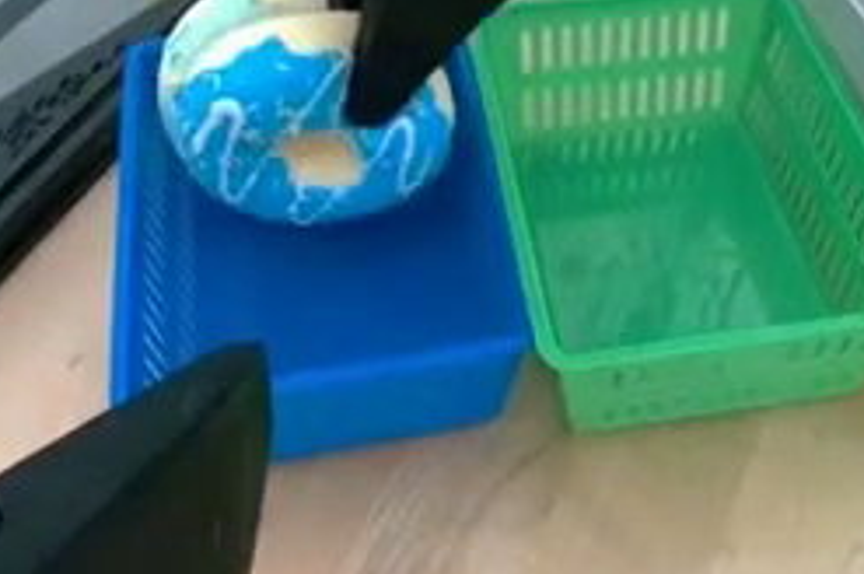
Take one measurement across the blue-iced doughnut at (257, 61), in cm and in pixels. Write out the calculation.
True size ≈ 8.7 cm
Edge pixels: (178, 29), (409, 194)
Apparent size = sqrt((409 - 178)^2 + (194 - 29)^2) = 284 px
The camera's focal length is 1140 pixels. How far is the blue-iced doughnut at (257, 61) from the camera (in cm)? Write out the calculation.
Depth = focal length * true size / apparent size = 1140 * 8.7 / 284 = 34.9 cm
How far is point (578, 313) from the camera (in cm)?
36.7
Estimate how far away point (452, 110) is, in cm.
36.6
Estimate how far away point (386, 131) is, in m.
0.34
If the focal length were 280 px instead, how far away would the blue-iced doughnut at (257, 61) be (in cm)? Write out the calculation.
Depth = focal length * true size / apparent size = 280 * 8.7 / 284 = 8.6 cm
